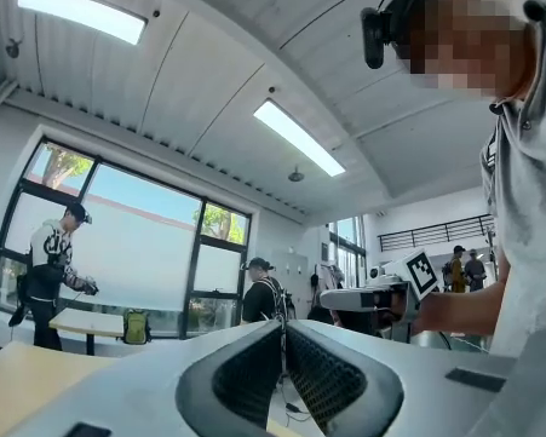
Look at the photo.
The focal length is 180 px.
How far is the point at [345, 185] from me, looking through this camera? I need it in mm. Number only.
2917

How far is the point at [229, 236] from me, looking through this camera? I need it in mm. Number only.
3196

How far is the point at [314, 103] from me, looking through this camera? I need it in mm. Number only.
1444

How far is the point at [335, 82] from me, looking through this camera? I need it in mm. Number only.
1406

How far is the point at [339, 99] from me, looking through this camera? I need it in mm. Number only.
1563

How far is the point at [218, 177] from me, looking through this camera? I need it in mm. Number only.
2812

